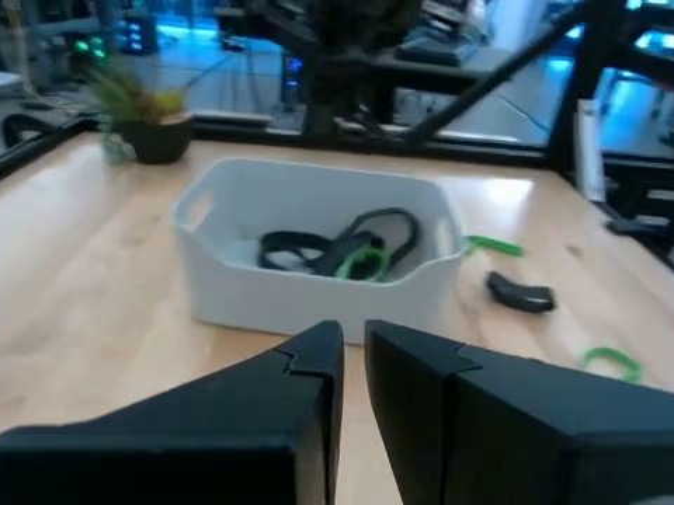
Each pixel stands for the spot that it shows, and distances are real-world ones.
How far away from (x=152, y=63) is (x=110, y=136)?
3.692 meters

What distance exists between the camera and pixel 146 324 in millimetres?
317

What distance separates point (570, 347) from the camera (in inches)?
13.70

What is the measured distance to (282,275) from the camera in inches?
11.41

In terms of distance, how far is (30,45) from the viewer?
3341 millimetres

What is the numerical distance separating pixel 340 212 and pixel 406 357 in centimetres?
33.6

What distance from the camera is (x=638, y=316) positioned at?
1.288 feet

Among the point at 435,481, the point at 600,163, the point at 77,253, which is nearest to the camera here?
the point at 435,481

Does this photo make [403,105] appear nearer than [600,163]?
No

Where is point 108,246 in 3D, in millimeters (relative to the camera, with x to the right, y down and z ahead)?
(-207, -6, 398)

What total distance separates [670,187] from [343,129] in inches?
19.74

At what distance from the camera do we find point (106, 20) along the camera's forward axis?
147.32 inches

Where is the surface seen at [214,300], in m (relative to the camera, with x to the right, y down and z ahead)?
(-0.085, 0.034, 0.309)

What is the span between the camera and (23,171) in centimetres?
51.4

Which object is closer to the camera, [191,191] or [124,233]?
[191,191]

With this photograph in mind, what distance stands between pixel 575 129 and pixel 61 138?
2.374 feet

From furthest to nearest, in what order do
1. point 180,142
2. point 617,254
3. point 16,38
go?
point 16,38 → point 180,142 → point 617,254

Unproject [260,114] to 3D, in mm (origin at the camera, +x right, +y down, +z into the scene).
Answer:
(-130, -232, 759)

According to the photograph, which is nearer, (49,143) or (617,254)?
(617,254)

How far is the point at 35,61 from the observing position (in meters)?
3.409

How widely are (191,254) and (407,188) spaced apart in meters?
0.195

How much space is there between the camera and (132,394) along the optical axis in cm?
26.4

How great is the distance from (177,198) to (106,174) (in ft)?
0.364
